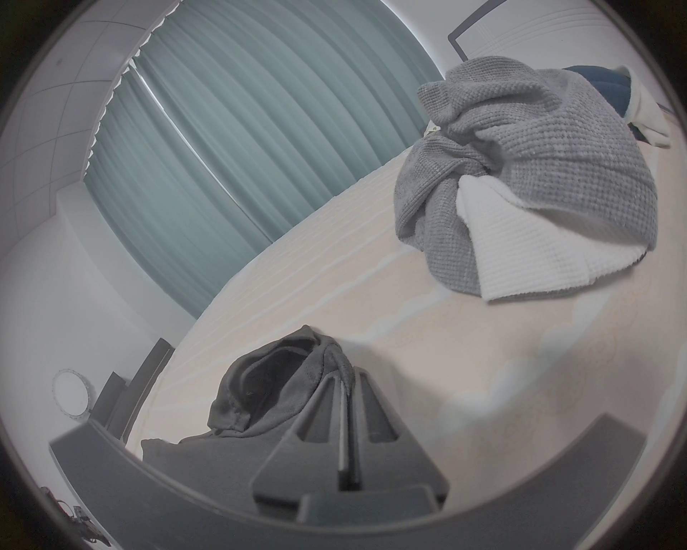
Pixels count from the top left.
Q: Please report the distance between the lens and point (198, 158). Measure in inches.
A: Looks like 41.0 inches.
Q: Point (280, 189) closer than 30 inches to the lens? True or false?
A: False.
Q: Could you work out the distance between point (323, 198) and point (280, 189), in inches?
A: I get 12.7 inches.
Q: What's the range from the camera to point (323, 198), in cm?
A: Its depth is about 125.9 centimetres.
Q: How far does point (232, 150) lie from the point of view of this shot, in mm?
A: 1045 millimetres or so.
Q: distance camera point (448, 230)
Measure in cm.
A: 11.8 centimetres, roughly.
